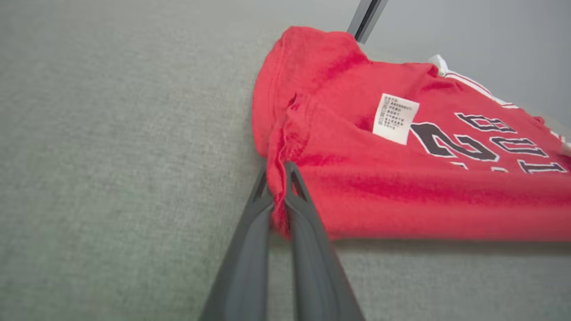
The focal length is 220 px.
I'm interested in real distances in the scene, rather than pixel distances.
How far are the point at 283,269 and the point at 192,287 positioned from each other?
0.137 ft

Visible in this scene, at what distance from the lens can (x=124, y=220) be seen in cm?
10.3

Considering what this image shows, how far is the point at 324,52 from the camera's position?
212 mm

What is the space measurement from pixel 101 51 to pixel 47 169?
4.50 inches

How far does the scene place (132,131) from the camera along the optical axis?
5.16 inches

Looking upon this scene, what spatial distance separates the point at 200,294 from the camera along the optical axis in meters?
0.094

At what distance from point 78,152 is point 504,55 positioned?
1.014 m

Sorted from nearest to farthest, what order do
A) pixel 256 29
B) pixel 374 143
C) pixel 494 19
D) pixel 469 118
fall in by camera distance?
pixel 374 143
pixel 469 118
pixel 256 29
pixel 494 19

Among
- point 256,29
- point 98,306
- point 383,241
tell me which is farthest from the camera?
point 256,29

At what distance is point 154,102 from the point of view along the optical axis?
150 mm

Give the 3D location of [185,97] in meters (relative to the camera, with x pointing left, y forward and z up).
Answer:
(0.073, 0.159, 0.040)

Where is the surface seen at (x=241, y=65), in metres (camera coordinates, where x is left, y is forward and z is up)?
(0.042, 0.205, 0.082)

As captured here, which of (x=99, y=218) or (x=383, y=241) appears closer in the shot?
(x=99, y=218)

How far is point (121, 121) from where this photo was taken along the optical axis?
0.134 meters

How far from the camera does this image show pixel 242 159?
0.138 meters

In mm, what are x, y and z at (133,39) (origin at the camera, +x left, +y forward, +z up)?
(137, 192, 102)

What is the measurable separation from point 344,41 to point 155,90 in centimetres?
18.3

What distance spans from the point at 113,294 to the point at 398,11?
31.69 inches

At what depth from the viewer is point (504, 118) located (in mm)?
251

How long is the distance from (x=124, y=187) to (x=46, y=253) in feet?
0.132

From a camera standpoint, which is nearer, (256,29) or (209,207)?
(209,207)

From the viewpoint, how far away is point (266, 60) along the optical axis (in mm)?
199

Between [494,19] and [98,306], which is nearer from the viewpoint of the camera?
[98,306]
